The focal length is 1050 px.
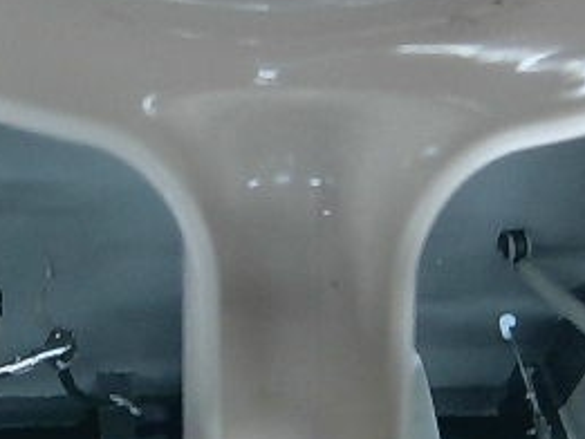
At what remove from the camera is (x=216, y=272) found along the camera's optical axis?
5.24 inches

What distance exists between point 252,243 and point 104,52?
38mm

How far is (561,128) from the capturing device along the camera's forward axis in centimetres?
13.0

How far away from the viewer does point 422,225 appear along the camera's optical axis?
13.4 centimetres

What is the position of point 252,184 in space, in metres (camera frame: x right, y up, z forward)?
(-0.005, 0.004, 0.137)

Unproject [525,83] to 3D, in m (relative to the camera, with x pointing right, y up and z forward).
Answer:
(0.030, 0.018, 0.141)

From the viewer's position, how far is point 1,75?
0.133 m

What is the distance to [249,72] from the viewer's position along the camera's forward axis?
14.9 centimetres

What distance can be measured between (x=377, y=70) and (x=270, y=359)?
0.044 meters

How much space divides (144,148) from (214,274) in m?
0.018

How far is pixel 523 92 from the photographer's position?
0.452 feet

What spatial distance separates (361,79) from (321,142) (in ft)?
0.040

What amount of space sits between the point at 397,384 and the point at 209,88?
0.154ft

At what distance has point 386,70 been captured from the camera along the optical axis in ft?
0.491

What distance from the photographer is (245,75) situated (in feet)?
0.486

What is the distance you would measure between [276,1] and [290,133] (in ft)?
0.151

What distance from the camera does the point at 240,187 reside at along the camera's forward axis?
5.38 inches

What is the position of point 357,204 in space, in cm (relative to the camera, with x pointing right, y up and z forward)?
(0.8, 0.2, 13.8)
